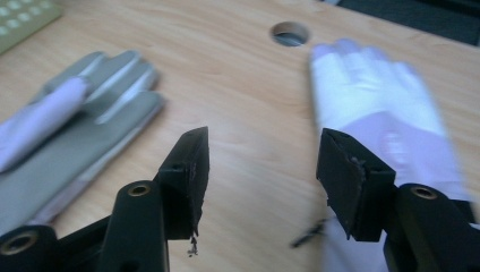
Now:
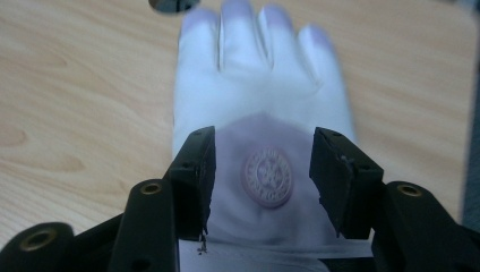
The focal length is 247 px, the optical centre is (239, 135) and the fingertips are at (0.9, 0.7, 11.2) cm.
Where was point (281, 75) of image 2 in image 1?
[390, 89]
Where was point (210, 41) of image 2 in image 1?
[341, 65]
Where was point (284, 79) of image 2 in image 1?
[394, 92]
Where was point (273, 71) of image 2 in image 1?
[385, 87]
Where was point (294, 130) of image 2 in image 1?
[408, 126]
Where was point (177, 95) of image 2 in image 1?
[320, 98]
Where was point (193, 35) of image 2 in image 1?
[325, 60]
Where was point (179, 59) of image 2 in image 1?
[316, 75]
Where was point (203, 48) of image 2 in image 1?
[337, 69]
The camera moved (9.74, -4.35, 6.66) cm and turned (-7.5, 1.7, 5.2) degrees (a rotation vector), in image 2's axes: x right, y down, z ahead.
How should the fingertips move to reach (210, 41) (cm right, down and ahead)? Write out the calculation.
Same point in image 1: (341, 65)
Lens distortion: small
Corrected for the turn = (341, 65) rotated by (7.5, -1.7, -5.2) degrees = (329, 20)
Parallax in x = 329 - 210 = 119 px
Pixels from centre = 329 - 239 = 90 px
Depth = (focal length * move right - pixels from centre * move ahead) / parallax = (247 * 9.74 - 90 * 6.66) / 119 = (2405.78 - 599.4) / 119 = 1806.38 / 119 = 15.2 cm
Right of the camera = (x - centre x) * depth / focal length = (210 - 239) * 15.2 / 247 = -1.8 cm
Down from the camera = (y - centre y) * depth / focal length = (41 - 135) * 15.2 / 247 = -5.8 cm
Offset = (right, down, depth) - fingertips = (-1.8, -5.8, 15.2) - (0.9, 0.7, 11.2) = (-2.7, -6.5, 4.0) cm
Between the fingers? no
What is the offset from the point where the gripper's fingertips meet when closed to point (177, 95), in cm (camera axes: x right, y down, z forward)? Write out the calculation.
Same point in image 1: (320, 98)
Lens distortion: small
Corrected for the turn = (320, 98) rotated by (7.5, -1.7, -5.2) degrees = (309, 58)
Parallax in x = 309 - 177 = 132 px
Pixels from centre = 309 - 239 = 70 px
Depth = (focal length * move right - pixels from centre * move ahead) / parallax = (247 * 9.74 - 70 * 6.66) / 132 = (2405.78 - 466.2) / 132 = 1939.58 / 132 = 14.7 cm
Right of the camera = (x - centre x) * depth / focal length = (177 - 239) * 14.7 / 247 = -3.7 cm
Down from the camera = (y - centre y) * depth / focal length = (95 - 135) * 14.7 / 247 = -2.4 cm
Offset = (right, down, depth) - fingertips = (-3.7, -2.4, 14.7) - (0.9, 0.7, 11.2) = (-4.6, -3.1, 3.5) cm
Between the fingers? no
